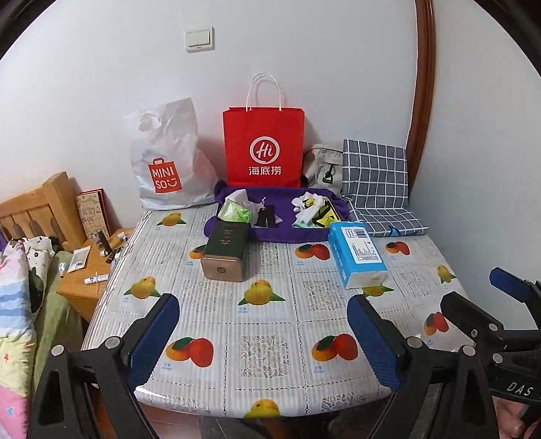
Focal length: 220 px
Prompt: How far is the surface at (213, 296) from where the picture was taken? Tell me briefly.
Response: It's 39.9 centimetres away.

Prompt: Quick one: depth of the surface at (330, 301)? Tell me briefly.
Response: About 39.4 centimetres.

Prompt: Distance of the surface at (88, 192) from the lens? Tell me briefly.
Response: The depth is 69.6 centimetres.

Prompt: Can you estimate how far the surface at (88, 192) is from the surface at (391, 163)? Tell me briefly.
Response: Straight line: 116.9 centimetres.

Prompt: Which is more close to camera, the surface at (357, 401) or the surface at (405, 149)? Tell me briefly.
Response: Should be the surface at (357, 401).

